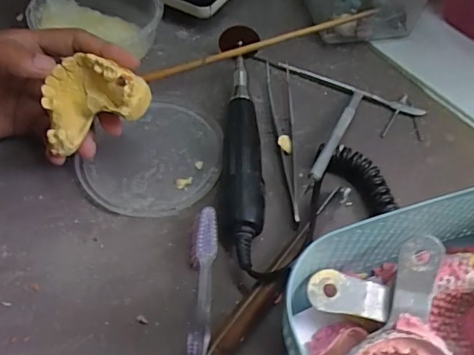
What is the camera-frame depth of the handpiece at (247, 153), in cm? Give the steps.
Opposite edges: (239, 59), (248, 273)
Physical size across the view ≈ 14.9 cm
Apparent size = √((248 − 239)² + (273 − 59)²) = 214 px
Focal length ≈ 470 px
Depth = focal length × physical size ÷ apparent size = 470 × 14.9 ÷ 214 = 32.7 cm
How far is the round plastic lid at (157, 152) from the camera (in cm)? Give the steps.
Opposite edges: (74, 159), (221, 159)
Physical size across the view ≈ 10.5 cm
Apparent size = 221 − 74 = 147 px
Depth = focal length × physical size ÷ apparent size = 470 × 10.5 ÷ 147 = 33.6 cm
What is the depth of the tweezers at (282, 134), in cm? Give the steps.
Opposite edges: (269, 62), (296, 227)
Physical size across the view ≈ 12.6 cm
Apparent size = √((296 − 269)² + (227 − 62)²) = 167 px
Depth = focal length × physical size ÷ apparent size = 470 × 12.6 ÷ 167 = 35.5 cm
